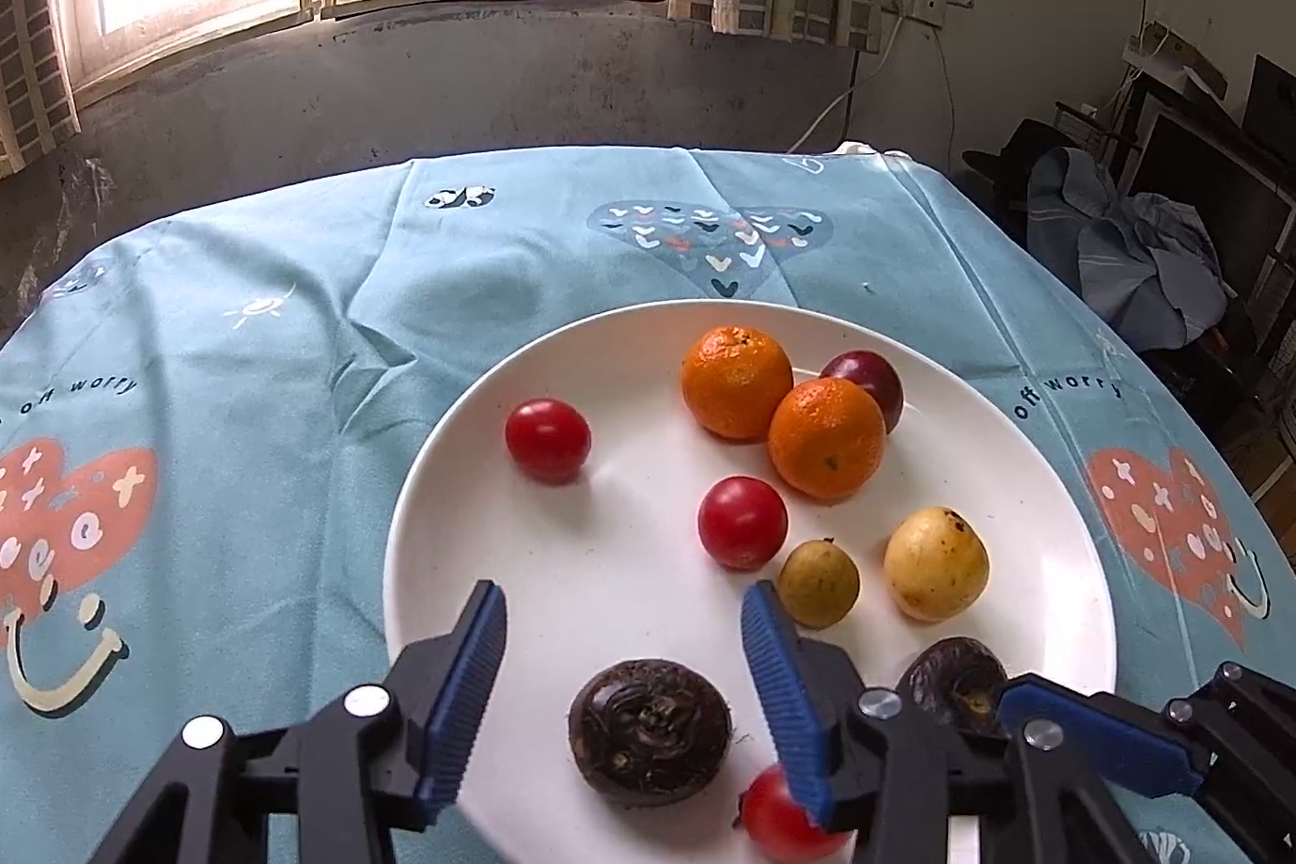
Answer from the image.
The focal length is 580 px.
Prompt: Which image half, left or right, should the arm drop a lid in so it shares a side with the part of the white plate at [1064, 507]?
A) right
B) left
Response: A)

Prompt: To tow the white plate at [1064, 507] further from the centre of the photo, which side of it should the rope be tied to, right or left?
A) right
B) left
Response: A)

